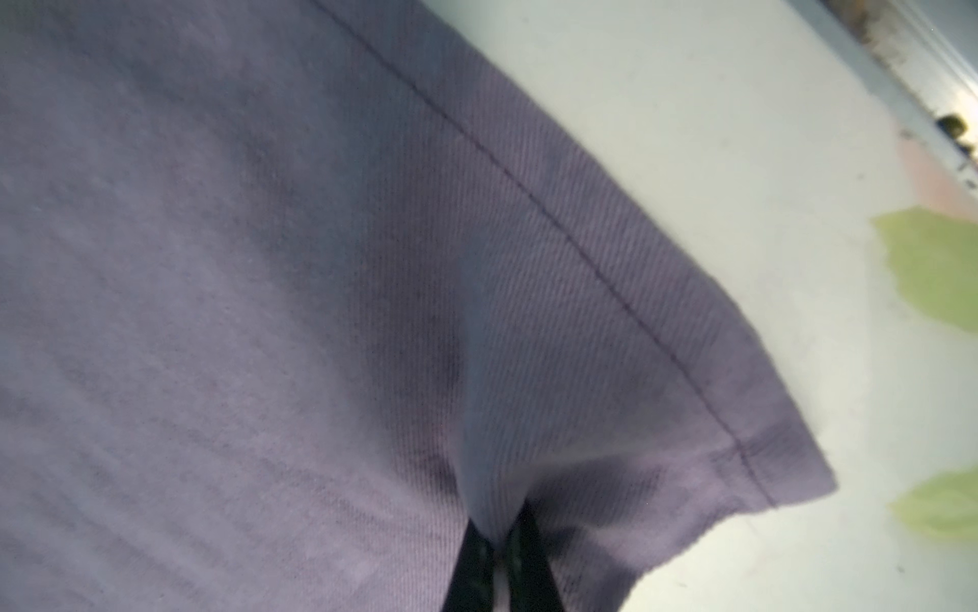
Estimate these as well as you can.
The trousers at (265, 265): left or right of the hand? Tell me briefly.
=> Left, that's it.
How far forward must the end effector still travel before its fingertips draw level with the trousers at (265, 265)? Answer in a sentence.
=> It's 2.6 cm.
For the tool to point directly at the trousers at (265, 265), does it move up or down in the camera picture? Answer in a sentence.
=> The gripper should go up.
